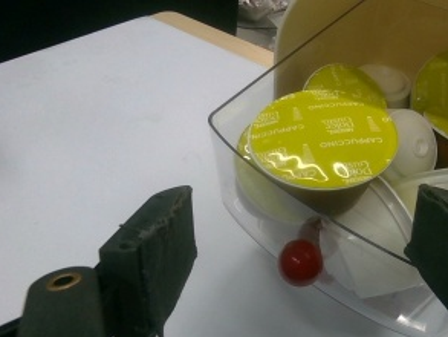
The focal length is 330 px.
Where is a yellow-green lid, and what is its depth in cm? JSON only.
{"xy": [338, 77], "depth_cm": 18.8}
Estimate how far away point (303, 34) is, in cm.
16.1
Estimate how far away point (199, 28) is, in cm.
54.7
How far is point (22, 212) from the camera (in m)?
0.279
